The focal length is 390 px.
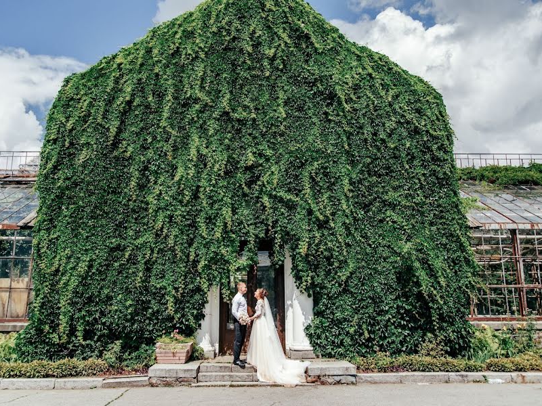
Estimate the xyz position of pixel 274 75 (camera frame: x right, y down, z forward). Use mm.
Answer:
(84, -3012, 9171)

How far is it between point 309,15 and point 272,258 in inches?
235

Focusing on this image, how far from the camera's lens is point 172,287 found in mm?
8043

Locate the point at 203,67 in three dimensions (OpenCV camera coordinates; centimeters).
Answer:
(-159, -319, 907)

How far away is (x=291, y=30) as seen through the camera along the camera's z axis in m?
9.46

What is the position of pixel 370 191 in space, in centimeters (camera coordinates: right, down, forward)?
(221, -26, 875)

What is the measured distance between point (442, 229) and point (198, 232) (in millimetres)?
5340

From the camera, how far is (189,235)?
8.35m

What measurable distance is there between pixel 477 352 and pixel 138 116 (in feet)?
29.5

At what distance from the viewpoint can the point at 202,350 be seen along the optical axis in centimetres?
800

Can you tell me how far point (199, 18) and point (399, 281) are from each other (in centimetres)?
769

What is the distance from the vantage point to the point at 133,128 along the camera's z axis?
345 inches

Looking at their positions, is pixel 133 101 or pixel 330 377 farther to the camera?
pixel 133 101

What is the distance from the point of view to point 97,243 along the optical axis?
8.22 metres

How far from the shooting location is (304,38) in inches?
372

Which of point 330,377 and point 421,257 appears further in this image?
point 421,257

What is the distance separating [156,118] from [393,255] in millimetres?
6091

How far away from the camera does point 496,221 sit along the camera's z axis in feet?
33.3

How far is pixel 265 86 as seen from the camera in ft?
29.7

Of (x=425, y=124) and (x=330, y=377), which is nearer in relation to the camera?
(x=330, y=377)

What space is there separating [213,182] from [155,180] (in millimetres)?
1294
